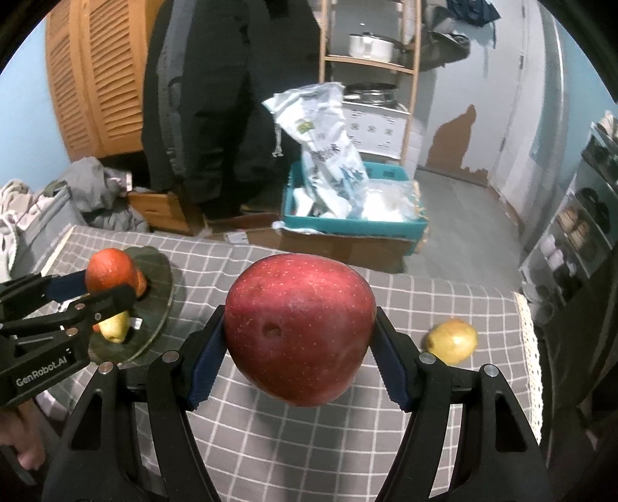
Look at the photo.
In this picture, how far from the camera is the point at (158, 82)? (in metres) Roughly 0.439 m.
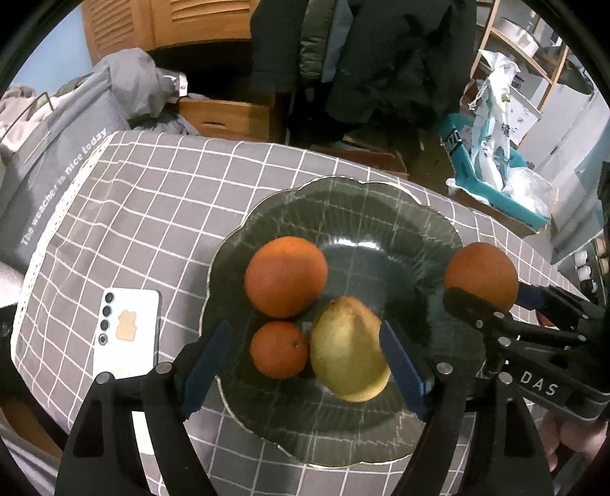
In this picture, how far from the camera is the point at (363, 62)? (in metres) Roughly 0.288 m.
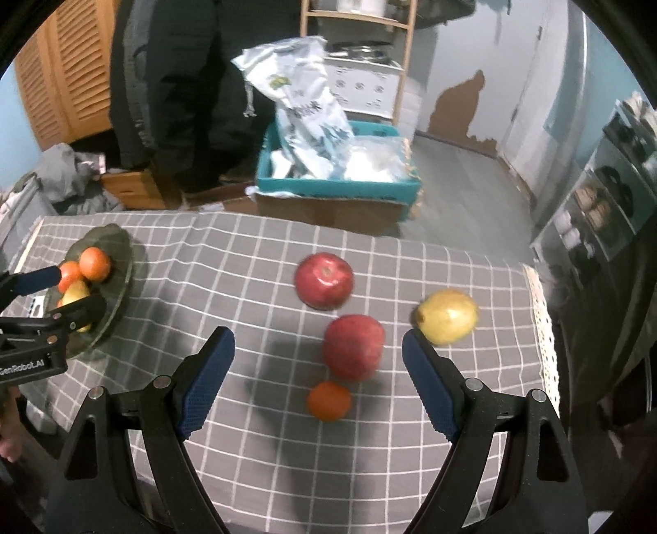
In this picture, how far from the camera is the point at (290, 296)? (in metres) Roughly 0.330 m.
